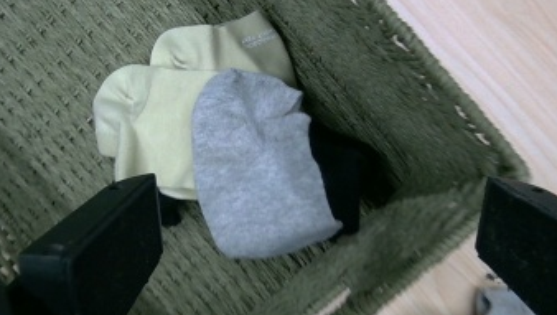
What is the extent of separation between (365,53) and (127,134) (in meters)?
0.153

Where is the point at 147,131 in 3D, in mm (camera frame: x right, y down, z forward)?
(-84, -17, 234)

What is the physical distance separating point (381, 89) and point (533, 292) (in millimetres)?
139

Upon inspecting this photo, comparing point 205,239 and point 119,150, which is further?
point 205,239

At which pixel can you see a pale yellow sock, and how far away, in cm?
(149, 119), 23.5 cm

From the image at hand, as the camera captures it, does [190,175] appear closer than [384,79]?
No

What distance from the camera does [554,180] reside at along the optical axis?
25.7 cm

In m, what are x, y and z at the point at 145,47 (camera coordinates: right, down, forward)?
(-0.097, -0.081, 0.266)

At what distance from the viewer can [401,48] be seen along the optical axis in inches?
5.86

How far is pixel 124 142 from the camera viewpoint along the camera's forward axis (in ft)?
0.748

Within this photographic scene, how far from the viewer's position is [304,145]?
19.1cm

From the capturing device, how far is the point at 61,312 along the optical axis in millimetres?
61

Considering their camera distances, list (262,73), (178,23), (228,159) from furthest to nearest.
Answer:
1. (178,23)
2. (262,73)
3. (228,159)

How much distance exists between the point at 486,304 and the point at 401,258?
152 mm

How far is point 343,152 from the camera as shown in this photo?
0.219 meters

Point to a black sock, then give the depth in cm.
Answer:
(341, 172), 21.0 cm

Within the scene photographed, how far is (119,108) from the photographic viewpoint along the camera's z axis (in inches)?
9.66

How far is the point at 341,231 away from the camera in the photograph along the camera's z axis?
0.683ft

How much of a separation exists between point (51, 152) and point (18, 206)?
0.158ft
